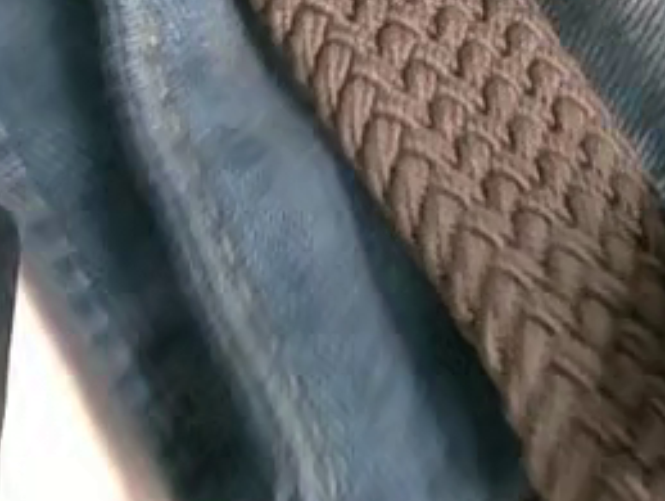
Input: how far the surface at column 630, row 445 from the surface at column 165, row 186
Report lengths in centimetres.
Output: 4.7 cm.
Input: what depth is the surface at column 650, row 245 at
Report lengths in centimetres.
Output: 9.5 cm.
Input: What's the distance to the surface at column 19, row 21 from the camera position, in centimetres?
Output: 9.9 cm.
